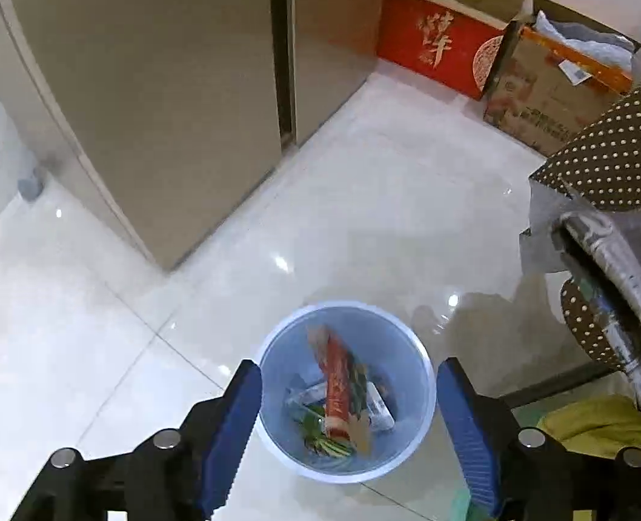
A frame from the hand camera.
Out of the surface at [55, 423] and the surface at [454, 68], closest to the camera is the surface at [55, 423].
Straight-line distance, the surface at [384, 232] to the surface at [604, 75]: 78.4 centimeters.
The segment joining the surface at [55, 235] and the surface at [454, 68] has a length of 133.0 centimeters.
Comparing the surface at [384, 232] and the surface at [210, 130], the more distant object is the surface at [384, 232].
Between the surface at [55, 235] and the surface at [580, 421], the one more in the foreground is the surface at [580, 421].
